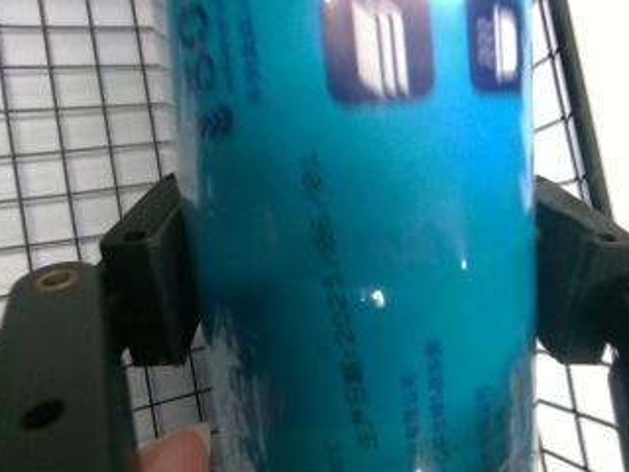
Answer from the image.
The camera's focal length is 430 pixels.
Length of the straight line joining point (126, 109) and point (374, 398)?
Options: 75 mm | 129 mm
Answer: 129 mm
Answer this for the image: point (63, 71) closer to the camera than point (57, 303)?
Options: No | Yes
Answer: No
What's the camera's distance to point (388, 358)?
Options: 64 mm | 42 mm | 98 mm
Answer: 64 mm
Tell me the distance from the camera to point (403, 356).
Options: 36 mm | 64 mm
Answer: 64 mm
Estimate the distance between the camera and point (126, 109).
Options: 148 mm | 40 mm | 285 mm | 76 mm
Answer: 148 mm
Could you estimate how far point (352, 451) is from the camera?
Options: 138 mm | 66 mm | 286 mm
Answer: 66 mm
Tell me the distance from the viewpoint to point (374, 398).
Options: 67 mm | 32 mm | 15 mm | 7 mm
Answer: 67 mm
Now find how far point (352, 451) is from point (63, 71).
Options: 280 mm | 1024 mm | 146 mm | 535 mm
Answer: 146 mm
